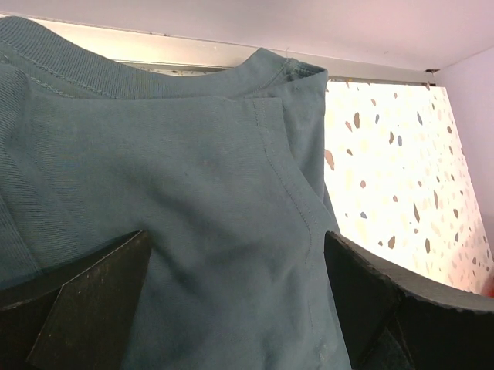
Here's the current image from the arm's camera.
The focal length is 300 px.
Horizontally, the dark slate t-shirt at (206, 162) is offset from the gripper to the left.
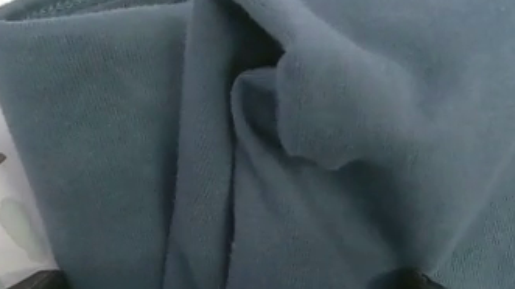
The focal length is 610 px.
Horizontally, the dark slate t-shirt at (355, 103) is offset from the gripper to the right.
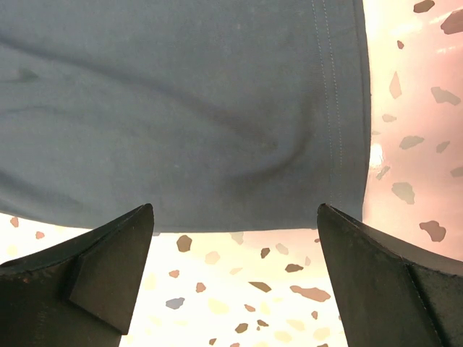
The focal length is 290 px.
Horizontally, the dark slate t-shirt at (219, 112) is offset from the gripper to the left.
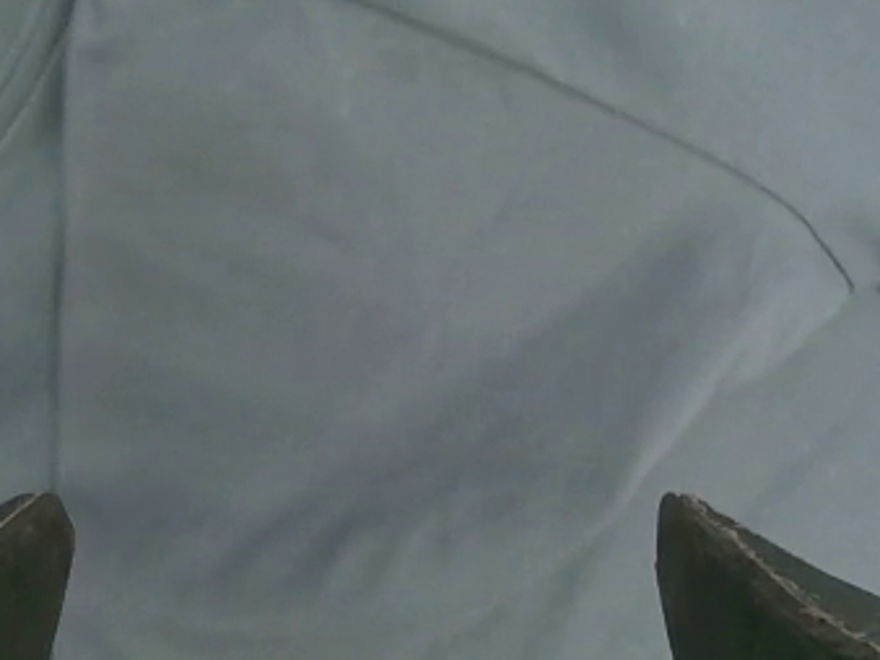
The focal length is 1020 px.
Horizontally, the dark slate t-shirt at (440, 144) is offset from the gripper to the right.
